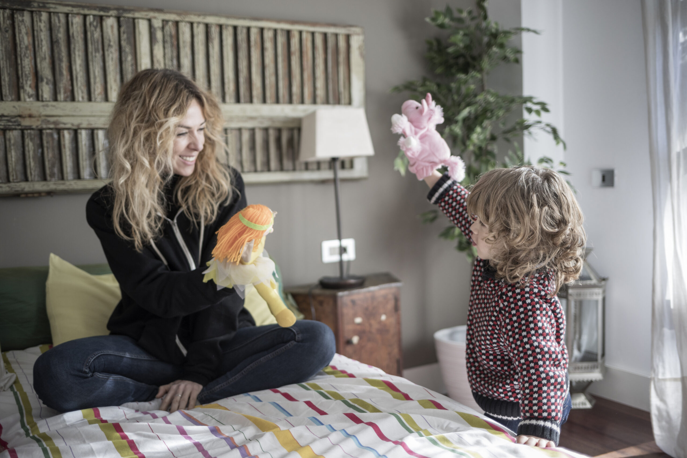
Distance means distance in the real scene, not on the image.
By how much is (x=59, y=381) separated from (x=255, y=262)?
0.53 metres

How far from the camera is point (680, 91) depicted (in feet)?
5.74

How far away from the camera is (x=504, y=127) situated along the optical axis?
8.29ft

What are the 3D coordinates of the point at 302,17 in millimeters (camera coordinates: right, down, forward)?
(-183, -934, 2334)

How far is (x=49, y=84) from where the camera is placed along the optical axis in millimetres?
1923

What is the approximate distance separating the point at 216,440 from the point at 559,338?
74 cm

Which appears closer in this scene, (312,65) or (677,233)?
(677,233)

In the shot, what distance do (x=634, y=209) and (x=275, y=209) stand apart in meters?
1.51

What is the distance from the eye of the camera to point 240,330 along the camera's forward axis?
1.53m

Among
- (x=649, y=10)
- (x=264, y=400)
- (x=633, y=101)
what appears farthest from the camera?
(x=633, y=101)

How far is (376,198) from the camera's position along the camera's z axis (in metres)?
2.53

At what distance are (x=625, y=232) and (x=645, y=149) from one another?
35 cm

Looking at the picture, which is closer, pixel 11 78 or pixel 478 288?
pixel 478 288

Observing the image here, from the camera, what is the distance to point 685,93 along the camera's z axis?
5.72 feet

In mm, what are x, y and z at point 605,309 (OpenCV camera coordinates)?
(1145, 352, 2309)

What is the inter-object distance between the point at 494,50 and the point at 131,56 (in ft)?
4.91

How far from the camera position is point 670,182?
178 cm

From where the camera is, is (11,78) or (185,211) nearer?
(185,211)

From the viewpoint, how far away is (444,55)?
8.05 ft

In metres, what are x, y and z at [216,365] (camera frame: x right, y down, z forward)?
(-0.34, 0.37, 1.42)

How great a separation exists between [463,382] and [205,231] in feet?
4.34

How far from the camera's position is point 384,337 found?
219 cm

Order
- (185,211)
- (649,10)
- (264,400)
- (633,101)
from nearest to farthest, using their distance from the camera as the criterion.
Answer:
(264,400) < (185,211) < (649,10) < (633,101)
